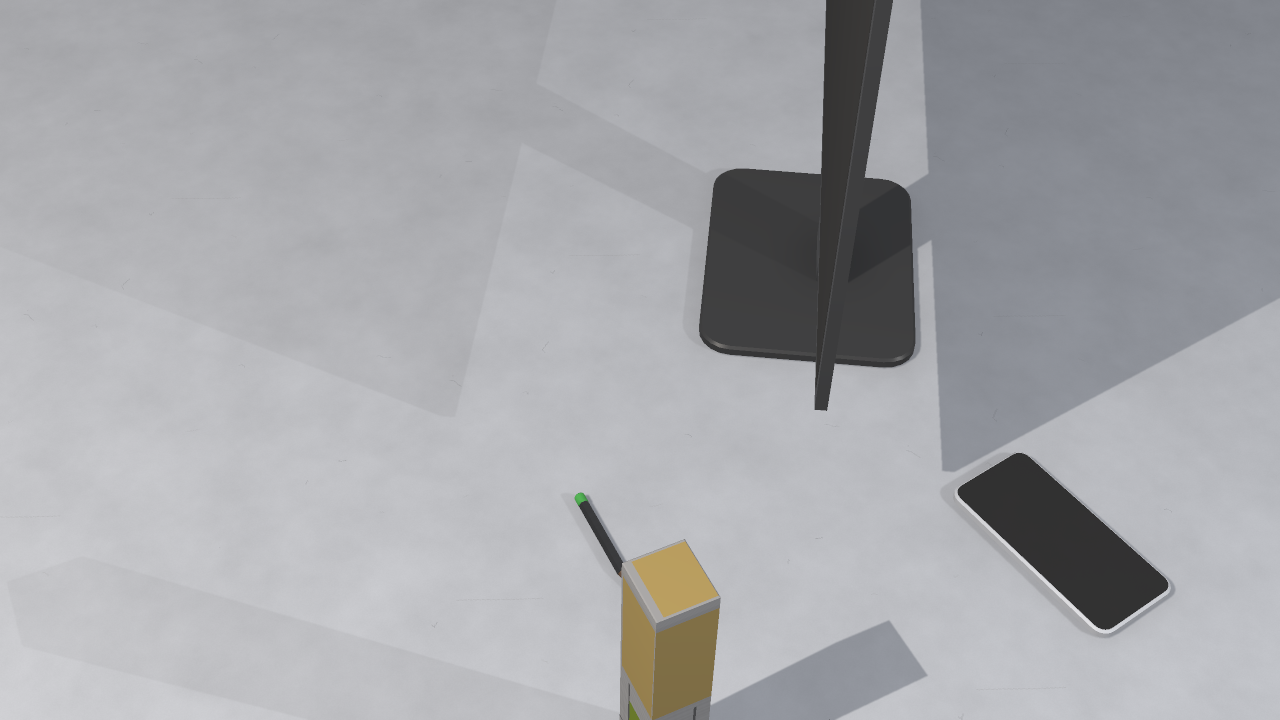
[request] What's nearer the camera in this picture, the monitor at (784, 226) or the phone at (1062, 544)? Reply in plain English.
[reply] The phone, by the look of it.
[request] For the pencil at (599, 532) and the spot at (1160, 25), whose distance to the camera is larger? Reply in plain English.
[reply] The spot at (1160, 25) is the farther one.
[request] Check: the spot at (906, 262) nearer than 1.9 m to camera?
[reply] Yes
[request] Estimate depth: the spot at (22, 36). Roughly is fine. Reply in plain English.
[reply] Roughly 1.5 m from the viewpoint.
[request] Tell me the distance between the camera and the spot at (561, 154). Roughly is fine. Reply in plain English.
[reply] It's about 1.4 m away.
